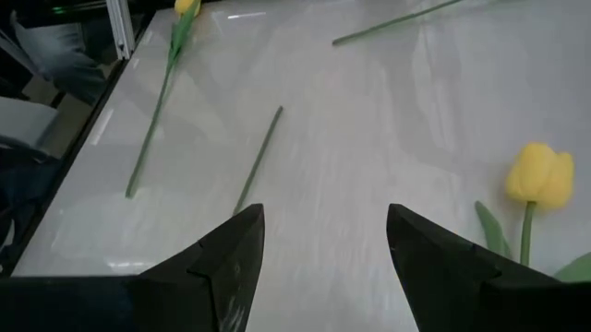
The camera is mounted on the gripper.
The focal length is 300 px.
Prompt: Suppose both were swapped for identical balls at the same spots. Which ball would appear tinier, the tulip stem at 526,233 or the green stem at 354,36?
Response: the green stem

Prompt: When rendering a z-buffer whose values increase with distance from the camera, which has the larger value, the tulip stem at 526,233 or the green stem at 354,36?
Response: the green stem

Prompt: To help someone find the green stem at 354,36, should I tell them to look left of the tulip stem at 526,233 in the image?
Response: yes

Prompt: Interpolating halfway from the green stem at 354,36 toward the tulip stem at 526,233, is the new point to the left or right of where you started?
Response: right

